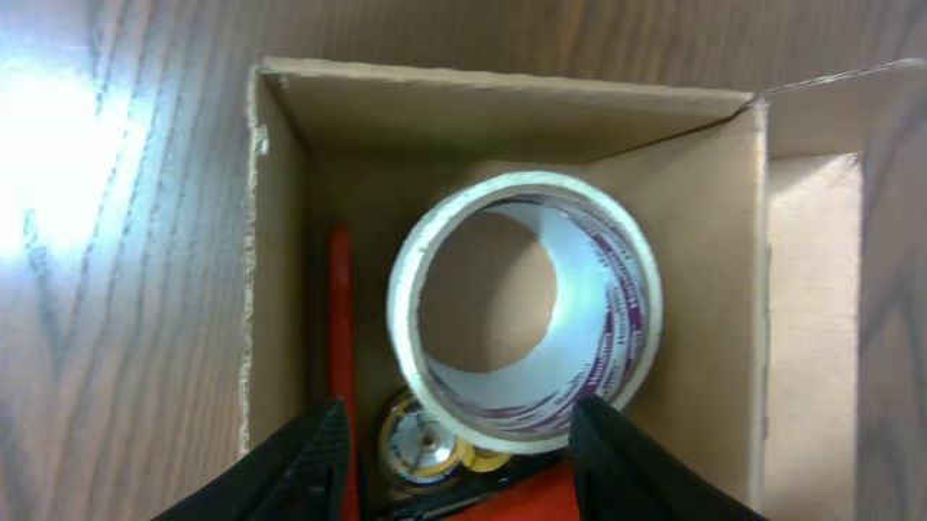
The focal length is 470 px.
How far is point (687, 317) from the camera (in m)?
0.164
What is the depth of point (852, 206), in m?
0.229
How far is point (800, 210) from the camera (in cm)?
23.9
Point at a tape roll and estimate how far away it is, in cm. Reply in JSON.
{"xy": [503, 407], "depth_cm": 18.3}
